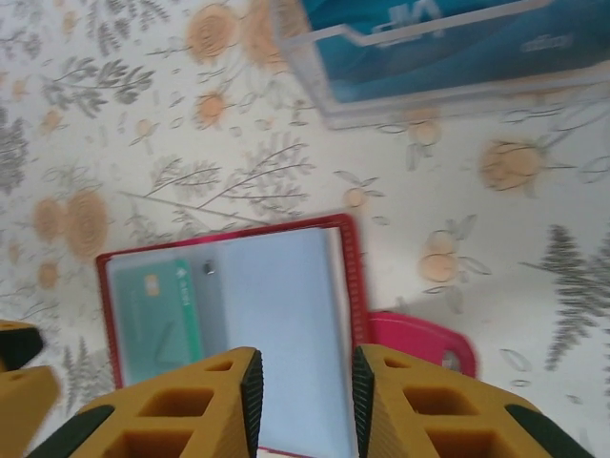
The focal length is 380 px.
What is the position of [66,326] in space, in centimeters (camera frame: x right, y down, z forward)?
(-16.2, 6.7, 25.2)

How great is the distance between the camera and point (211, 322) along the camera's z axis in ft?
0.604

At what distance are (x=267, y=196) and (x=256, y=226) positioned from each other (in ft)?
0.051

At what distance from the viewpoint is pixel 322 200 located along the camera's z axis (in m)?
0.164

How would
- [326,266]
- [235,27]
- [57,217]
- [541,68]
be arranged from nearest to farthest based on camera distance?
[541,68] < [326,266] < [235,27] < [57,217]

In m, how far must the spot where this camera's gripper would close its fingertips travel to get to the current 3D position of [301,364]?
0.081

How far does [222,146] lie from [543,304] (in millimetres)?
152

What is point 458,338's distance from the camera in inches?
5.45

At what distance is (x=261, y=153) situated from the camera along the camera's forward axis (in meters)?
0.177

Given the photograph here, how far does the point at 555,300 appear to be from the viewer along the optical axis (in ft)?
0.414

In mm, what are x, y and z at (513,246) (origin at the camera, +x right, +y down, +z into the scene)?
(73, 6, 131)

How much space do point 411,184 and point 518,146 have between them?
0.126 ft

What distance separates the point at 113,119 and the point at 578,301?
0.803 ft

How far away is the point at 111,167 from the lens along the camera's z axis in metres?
0.225

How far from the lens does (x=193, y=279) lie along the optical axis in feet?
0.609

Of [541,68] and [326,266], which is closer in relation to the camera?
[541,68]

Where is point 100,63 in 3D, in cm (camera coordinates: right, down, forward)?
(-12.5, -10.0, 22.7)

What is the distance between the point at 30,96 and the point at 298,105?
0.706ft

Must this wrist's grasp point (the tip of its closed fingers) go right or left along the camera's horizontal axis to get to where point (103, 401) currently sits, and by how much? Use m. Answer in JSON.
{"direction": "left", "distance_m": 0.036}

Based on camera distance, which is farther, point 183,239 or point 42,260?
point 42,260

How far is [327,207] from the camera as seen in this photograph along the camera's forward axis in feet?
0.534

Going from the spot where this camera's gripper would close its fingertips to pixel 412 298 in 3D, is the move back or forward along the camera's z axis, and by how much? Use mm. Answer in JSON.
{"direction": "forward", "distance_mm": 54}

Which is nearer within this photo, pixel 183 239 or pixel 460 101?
pixel 460 101

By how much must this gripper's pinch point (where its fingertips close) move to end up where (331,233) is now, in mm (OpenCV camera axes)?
(10, -32, 62)

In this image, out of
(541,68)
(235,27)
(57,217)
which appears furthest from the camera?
(57,217)

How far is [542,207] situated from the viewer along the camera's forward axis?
5.00 inches

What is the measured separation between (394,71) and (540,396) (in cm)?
12.5
